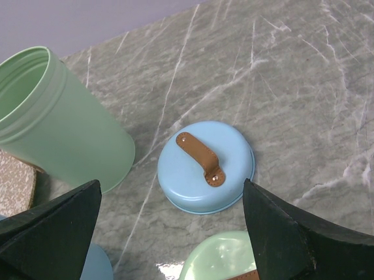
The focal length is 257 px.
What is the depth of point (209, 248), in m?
0.230
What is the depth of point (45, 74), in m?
0.223
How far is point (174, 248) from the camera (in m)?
0.265
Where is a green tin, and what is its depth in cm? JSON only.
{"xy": [44, 124], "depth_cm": 23.4}
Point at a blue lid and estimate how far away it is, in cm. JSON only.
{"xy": [207, 166], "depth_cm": 25.2}
